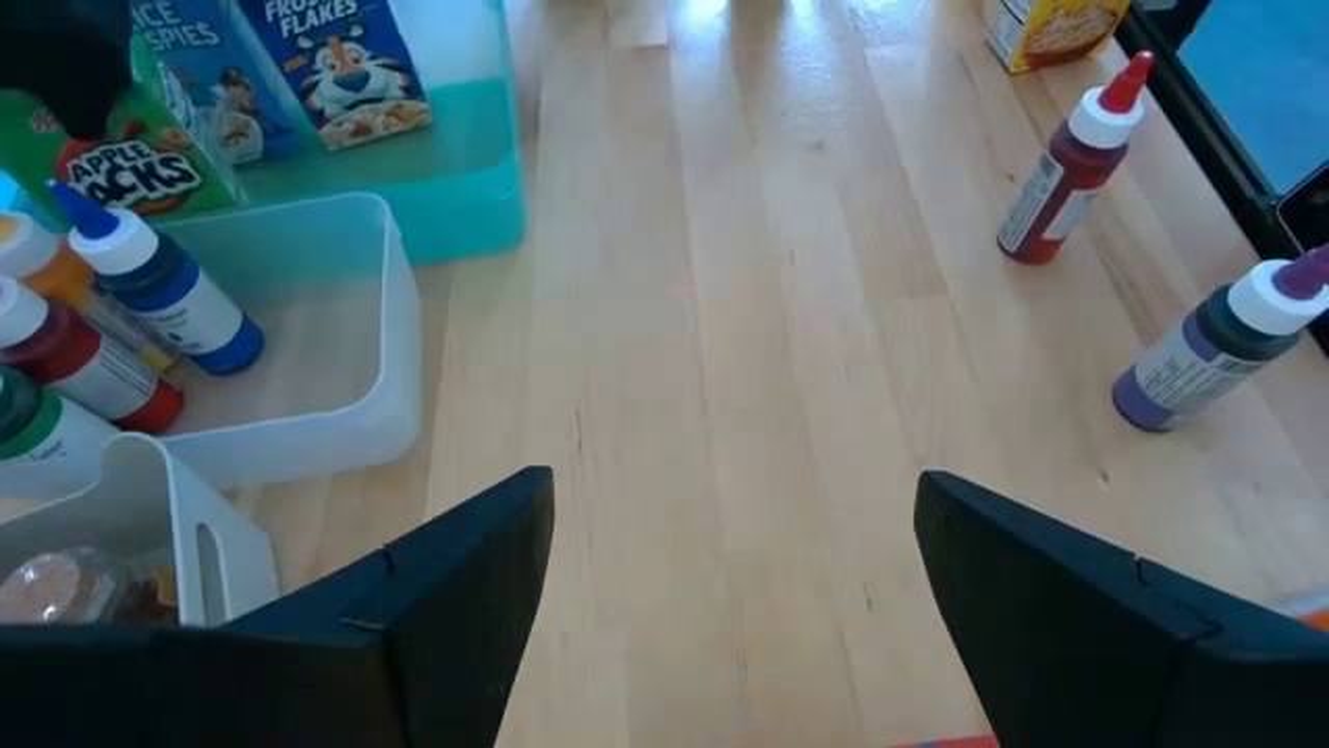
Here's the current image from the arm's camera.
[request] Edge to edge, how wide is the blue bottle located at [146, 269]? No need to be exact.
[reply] Around 4 centimetres.
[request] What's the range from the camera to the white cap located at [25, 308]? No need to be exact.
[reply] Around 27 centimetres.
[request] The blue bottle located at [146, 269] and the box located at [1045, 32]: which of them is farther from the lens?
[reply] The box.
